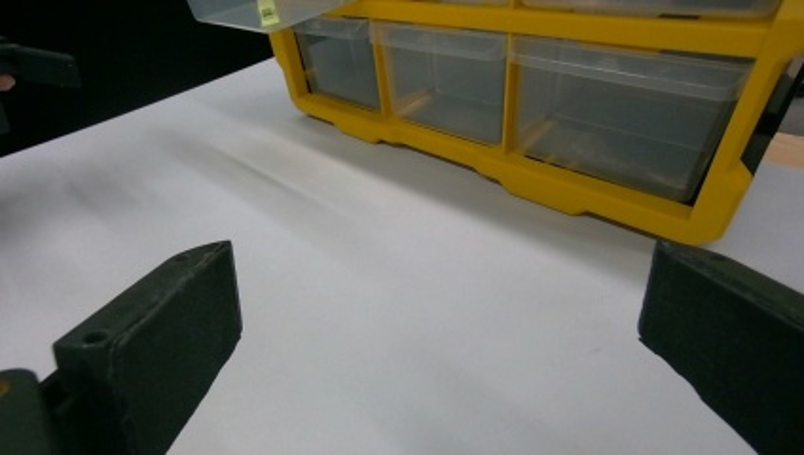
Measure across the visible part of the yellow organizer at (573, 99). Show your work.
Real size ≈ 32.2 cm
Edge pixels: (330, 122), (757, 122)
Apparent size = 757 - 330 = 427 px
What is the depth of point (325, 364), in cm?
20.7
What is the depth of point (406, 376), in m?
0.197
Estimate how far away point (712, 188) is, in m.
0.206
